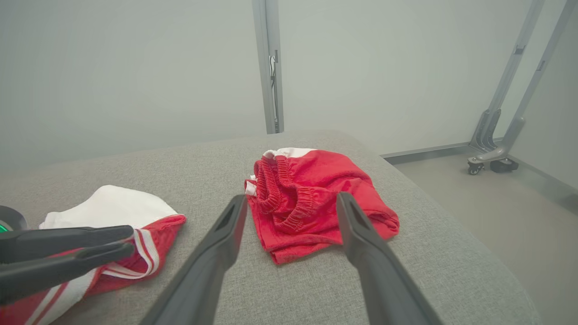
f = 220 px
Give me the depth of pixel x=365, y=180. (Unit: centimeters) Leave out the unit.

29.9

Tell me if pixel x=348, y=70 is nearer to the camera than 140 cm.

yes

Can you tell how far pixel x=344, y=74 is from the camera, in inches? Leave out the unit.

29.9

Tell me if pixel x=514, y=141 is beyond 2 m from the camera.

no

